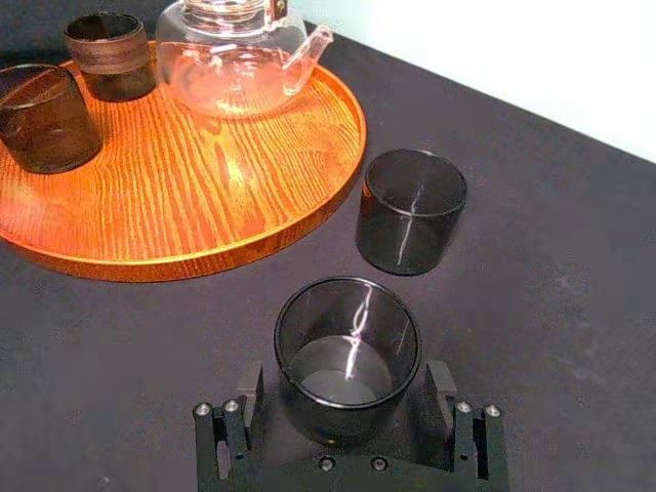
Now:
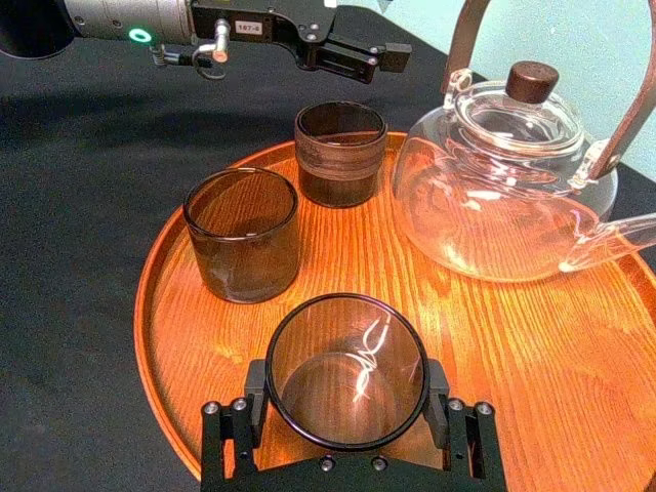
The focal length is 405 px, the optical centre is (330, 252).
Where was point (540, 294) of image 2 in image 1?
[284, 118]
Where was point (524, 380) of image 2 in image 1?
[273, 163]
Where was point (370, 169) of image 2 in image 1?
[140, 59]
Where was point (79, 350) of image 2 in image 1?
out of view
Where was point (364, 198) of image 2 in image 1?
[146, 89]
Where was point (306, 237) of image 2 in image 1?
[104, 123]
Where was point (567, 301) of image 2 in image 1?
[301, 118]
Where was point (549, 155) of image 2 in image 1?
[246, 11]
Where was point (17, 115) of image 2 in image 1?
out of view
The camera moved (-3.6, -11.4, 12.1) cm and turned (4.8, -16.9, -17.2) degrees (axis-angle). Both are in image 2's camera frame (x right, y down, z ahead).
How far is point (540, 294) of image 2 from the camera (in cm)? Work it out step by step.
Same point in image 1: (284, 118)
Lens distortion: small
Without the rotation = (284, 118) rotated by (-4.8, 16.9, 17.2) degrees = (439, 162)
Disparity in y = 162 - 294 = -132 px
Pixels from centre = 162 - 252 = -90 px
Depth = (focal length · move down - pixels from centre · move ahead) / disparity = (405 · (-11.4) - (-90) · 12.1) / (-132) = (-4617 - (-1089)) / (-132) = -3528 / (-132) = 26.7 cm
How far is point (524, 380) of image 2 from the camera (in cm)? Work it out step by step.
Same point in image 1: (273, 163)
Lens distortion: small
Without the rotation = (273, 163) rotated by (-4.8, 16.9, 17.2) degrees = (415, 202)
Disparity in y = 202 - 380 = -178 px
Pixels from centre = 202 - 252 = -50 px
Depth = (focal length · move down - pixels from centre · move ahead) / disparity = (405 · (-11.4) - (-50) · 12.1) / (-178) = (-4617 - (-605)) / (-178) = -4012 / (-178) = 22.5 cm
